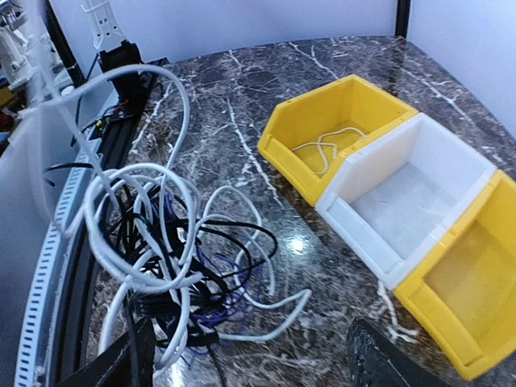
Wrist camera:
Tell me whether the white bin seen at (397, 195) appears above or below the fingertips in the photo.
In the photo, the white bin seen at (397, 195) is above the fingertips.

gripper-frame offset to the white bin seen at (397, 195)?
The TCP reaches the white bin seen at (397, 195) after a tool-frame translation of 0.18 m to the right, 0.05 m down and 0.22 m forward.

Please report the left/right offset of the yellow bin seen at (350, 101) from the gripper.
My estimate is 0.15 m to the right.

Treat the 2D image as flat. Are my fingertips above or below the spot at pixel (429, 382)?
In the 2D image, the fingertips are above the spot at pixel (429, 382).

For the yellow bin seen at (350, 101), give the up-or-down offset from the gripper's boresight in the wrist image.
It's 0.05 m up.

